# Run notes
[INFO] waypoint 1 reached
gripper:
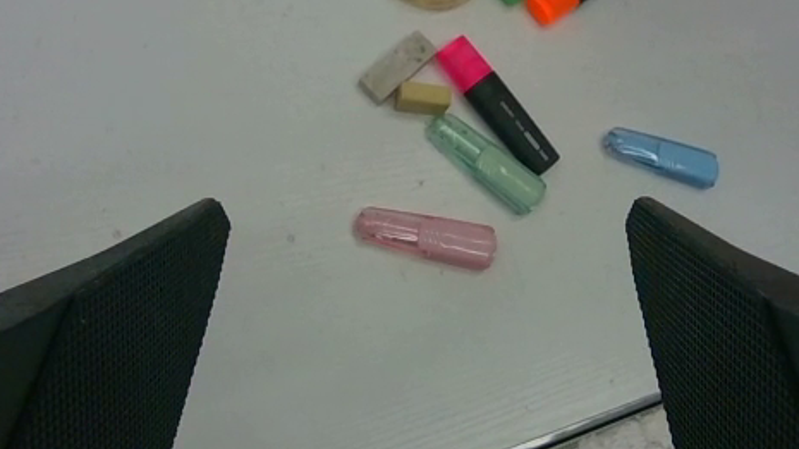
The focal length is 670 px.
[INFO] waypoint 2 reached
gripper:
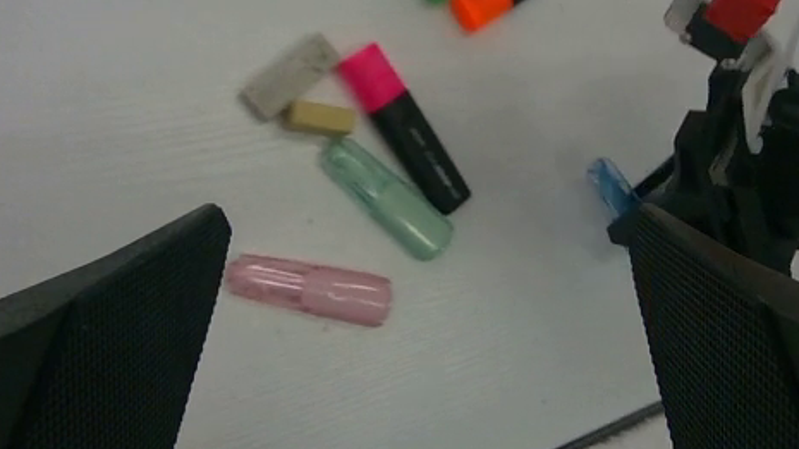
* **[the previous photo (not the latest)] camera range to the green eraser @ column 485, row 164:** 42 cm
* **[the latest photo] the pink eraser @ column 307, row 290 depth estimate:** 34 cm
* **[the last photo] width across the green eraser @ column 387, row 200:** 3 cm
